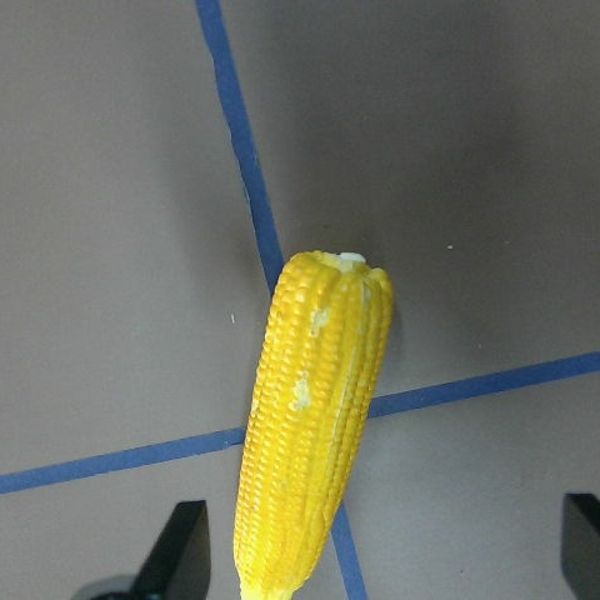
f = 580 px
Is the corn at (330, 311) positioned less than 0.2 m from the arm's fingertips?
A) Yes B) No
A) Yes
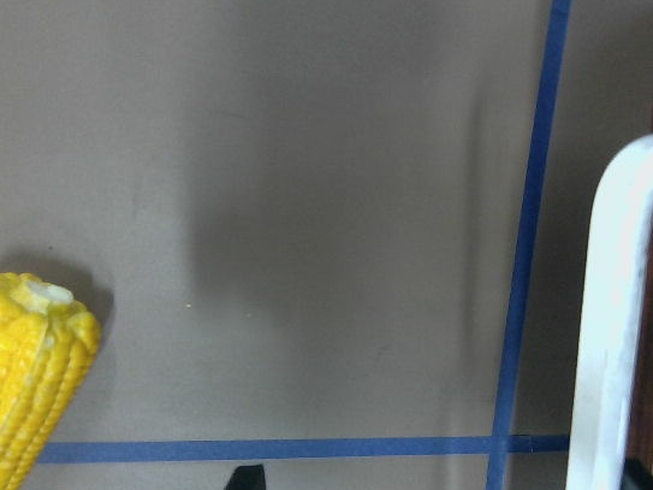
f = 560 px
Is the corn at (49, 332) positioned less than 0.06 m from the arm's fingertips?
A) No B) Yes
A) No
